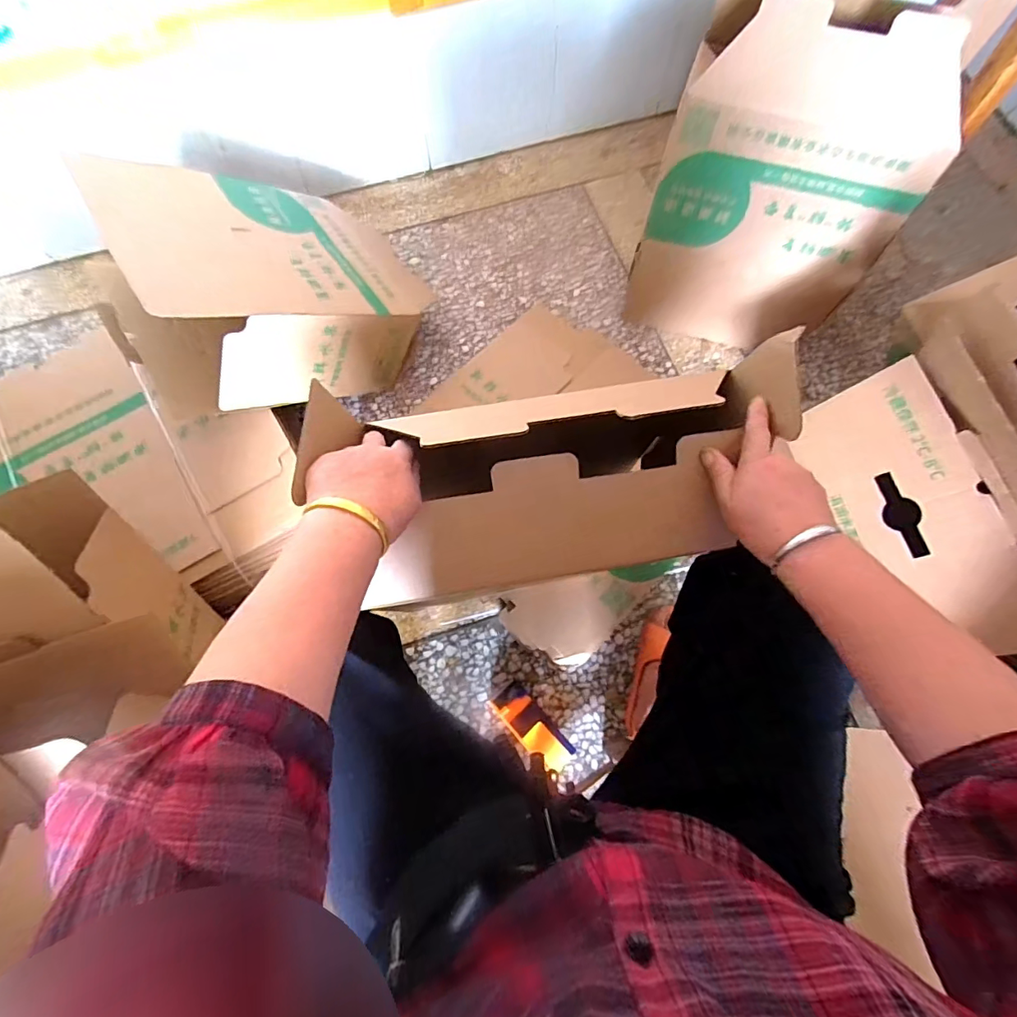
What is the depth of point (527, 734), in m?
0.796
